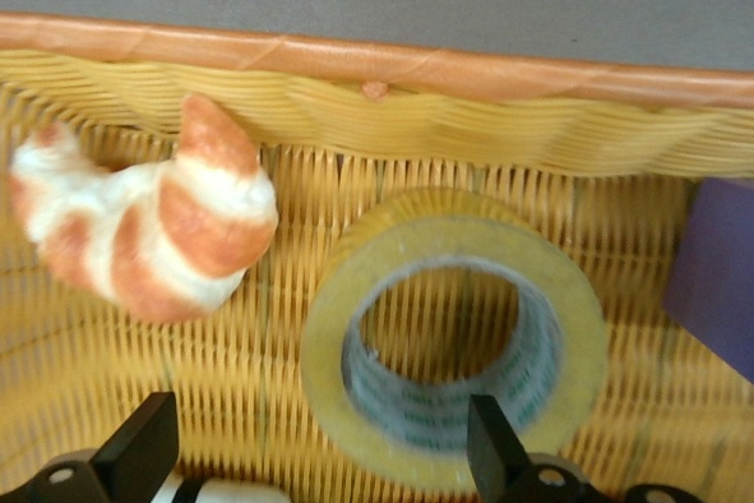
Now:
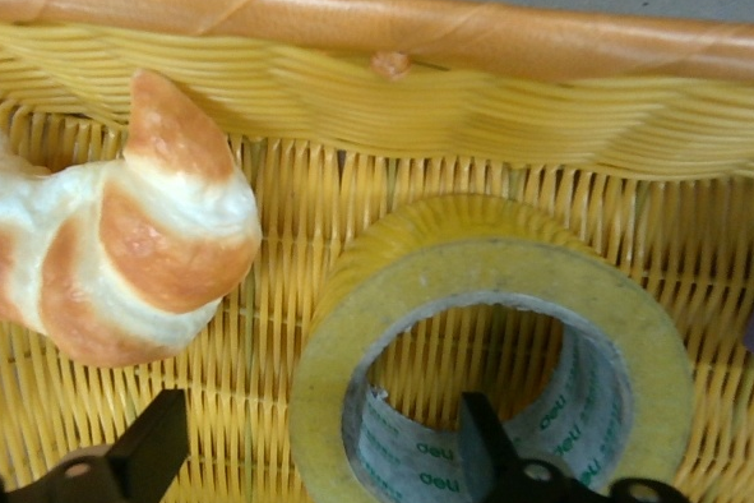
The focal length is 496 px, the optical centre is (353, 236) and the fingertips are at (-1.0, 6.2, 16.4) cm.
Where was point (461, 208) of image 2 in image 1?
[435, 199]
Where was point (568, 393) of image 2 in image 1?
[522, 348]
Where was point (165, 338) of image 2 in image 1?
[203, 299]
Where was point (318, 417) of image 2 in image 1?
[322, 356]
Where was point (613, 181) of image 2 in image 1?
[555, 178]
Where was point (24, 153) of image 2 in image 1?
[89, 157]
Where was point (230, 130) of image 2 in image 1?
[253, 138]
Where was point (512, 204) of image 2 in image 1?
[475, 196]
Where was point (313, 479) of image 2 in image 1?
[318, 407]
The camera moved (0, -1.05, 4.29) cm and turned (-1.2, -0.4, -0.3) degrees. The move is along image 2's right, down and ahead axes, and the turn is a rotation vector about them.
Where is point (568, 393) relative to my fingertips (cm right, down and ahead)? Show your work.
In image 1: (522, 348)
Lens distortion: small
Without the rotation = (522, 348) rotated by (1.2, 0.4, 0.3) degrees = (525, 338)
Disparity in y = 338 - 393 = -55 px
Pixels from centre = 338 - 236 = 102 px
Depth = (focal length * move down - pixels from centre * move ahead) / disparity = (496 * (-1.05) - 102 * 4.29) / (-55) = (-520.8 - 437.58) / (-55) = -958.38 / (-55) = 17.4 cm
Right of the camera = (x - centre x) * depth / focal length = (568 - 353) * 17.4 / 496 = 7.5 cm
Down from the camera = (y - centre y) * depth / focal length = (393 - 236) * 17.4 / 496 = 5.5 cm
From the fingertips = (right, down, depth) - fingertips = (7.5, 5.5, 17.4) - (-1.0, 6.2, 16.4) = (8.5, -0.7, 1.0) cm
Would closing now pinch that exact spot? no
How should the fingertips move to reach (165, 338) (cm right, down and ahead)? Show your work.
In image 1: (203, 299)
Lens distortion: small
Without the rotation = (203, 299) rotated by (1.2, 0.4, 0.3) degrees = (207, 288)
Disparity in y = 288 - 338 = -50 px
Pixels from centre = 288 - 236 = 52 px
Depth = (focal length * move down - pixels from centre * move ahead) / disparity = (496 * (-1.05) - 52 * 4.29) / (-50) = (-520.8 - 223.08) / (-50) = -743.88 / (-50) = 14.9 cm
Right of the camera = (x - centre x) * depth / focal length = (165 - 353) * 14.9 / 496 = -5.6 cm
Down from the camera = (y - centre y) * depth / focal length = (338 - 236) * 14.9 / 496 = 3.1 cm
From the fingertips = (right, down, depth) - fingertips = (-5.6, 3.1, 14.9) - (-1.0, 6.2, 16.4) = (-4.6, -3.1, -1.5) cm
Would closing now pinch that exact spot? no
